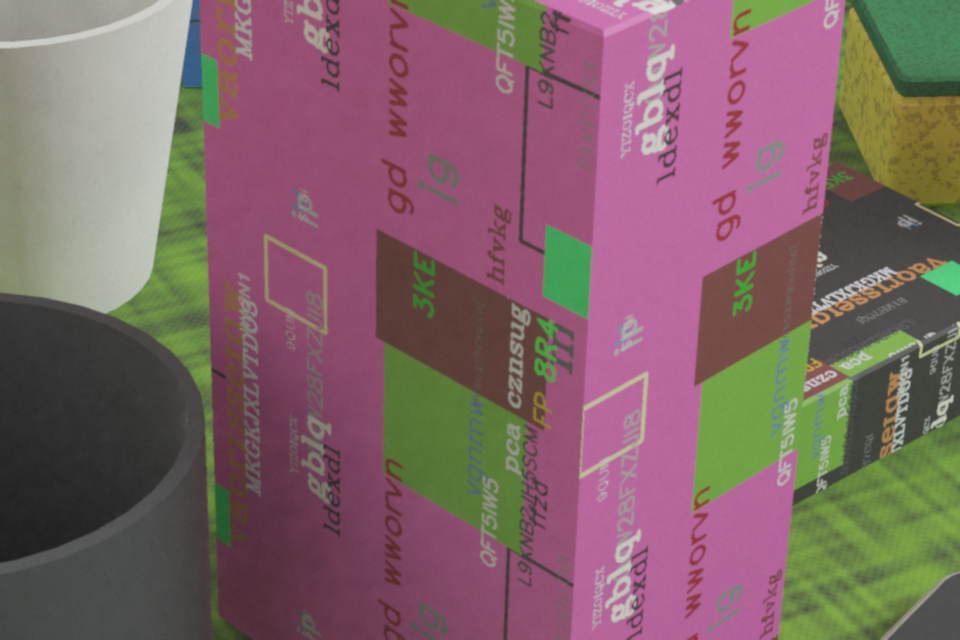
Please tell me the depth of point (273, 123) as seen from the camera. A rough figure will do.
Answer:
Point (273, 123) is at a depth of 492 mm.
How far is point (755, 84) from me, looking through this camera? A rough figure will do.
Answer:
From the viewpoint of this photo, point (755, 84) is 458 mm away.
I want to know how far point (69, 536) is from the camera. A rough figure will do.
Answer:
The estimated depth of point (69, 536) from the camera is 537 mm.
Which has the larger depth value, point (469, 243) or point (824, 302)?
Answer:
When point (469, 243) and point (824, 302) are compared by camera distance, the farther is point (824, 302).
How far is it from point (755, 84) over to point (273, 123)? A rough figure will do.
Answer:
The Euclidean distance from point (755, 84) to point (273, 123) measures 90 mm.
